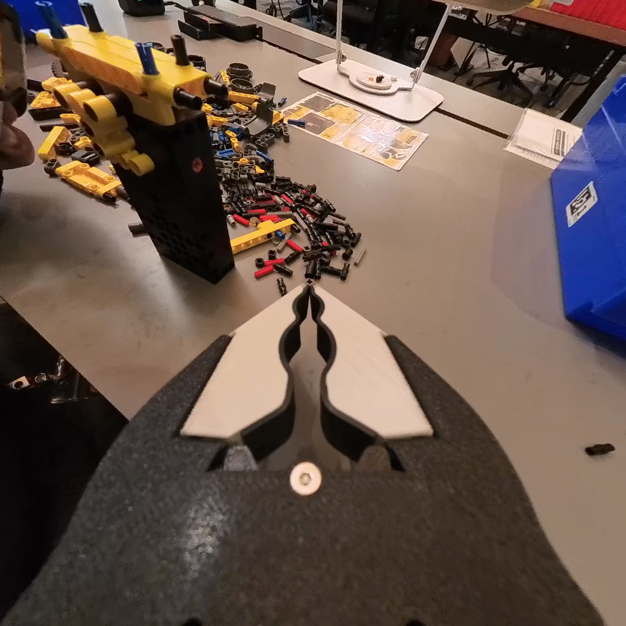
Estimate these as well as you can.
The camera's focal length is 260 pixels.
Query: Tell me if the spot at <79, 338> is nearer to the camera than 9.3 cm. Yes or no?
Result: no
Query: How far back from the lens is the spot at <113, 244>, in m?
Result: 0.205
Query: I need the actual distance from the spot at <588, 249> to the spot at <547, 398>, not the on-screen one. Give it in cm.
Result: 14.1
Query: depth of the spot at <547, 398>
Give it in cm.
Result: 17.8
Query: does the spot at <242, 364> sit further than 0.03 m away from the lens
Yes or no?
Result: yes
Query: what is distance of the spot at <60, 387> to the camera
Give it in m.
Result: 0.179
